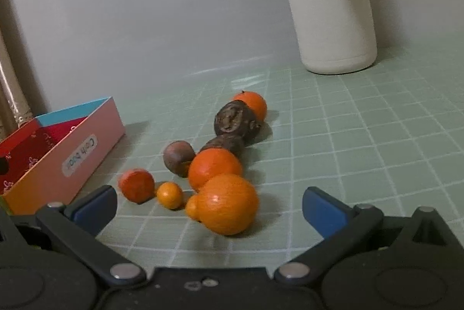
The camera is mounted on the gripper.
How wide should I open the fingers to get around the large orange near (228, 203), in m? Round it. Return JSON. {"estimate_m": 0.04}
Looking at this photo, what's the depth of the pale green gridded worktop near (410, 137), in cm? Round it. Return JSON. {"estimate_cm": 20}
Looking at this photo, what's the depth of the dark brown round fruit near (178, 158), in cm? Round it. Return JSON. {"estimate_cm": 24}
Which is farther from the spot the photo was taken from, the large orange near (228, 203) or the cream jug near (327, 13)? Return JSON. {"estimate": "cream jug"}
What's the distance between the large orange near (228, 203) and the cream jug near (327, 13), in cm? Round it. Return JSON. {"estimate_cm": 31}
